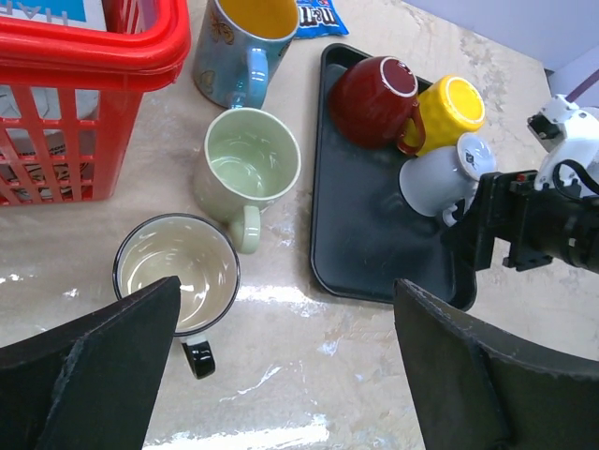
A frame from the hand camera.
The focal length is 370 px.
Suppose a robot labels objects in order along a horizontal pass, and the red mug seen at 372,103 gets a later label than the pale green ceramic mug seen at 250,158. Did it start at the right or left?
Answer:
Left
Hauling the white mug seen at 440,178 over to the pale green ceramic mug seen at 250,158, which side of the white mug seen at 440,178 is the leading side, right or left?
Answer:
Left
To centre the white mug seen at 440,178, which direction would be counterproductive to pan, left or right?
Answer:
Left
Calling sorted(objects, key=lambda o: o.y) on pixel coordinates with y pointing down, which is last, the white mug seen at 440,178 or the red mug seen at 372,103?
Answer:
The white mug
